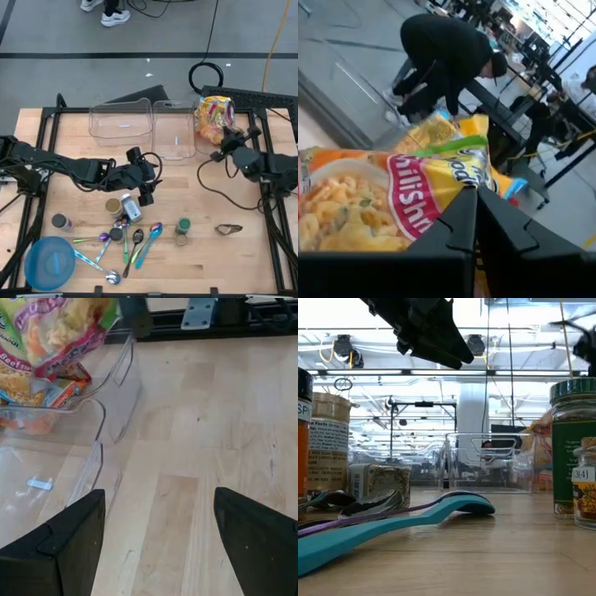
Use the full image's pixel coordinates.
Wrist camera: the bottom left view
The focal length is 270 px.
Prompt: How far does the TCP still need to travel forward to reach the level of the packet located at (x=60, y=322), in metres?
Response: 0.237

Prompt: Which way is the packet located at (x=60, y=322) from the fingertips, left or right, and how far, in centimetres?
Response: left by 9.3

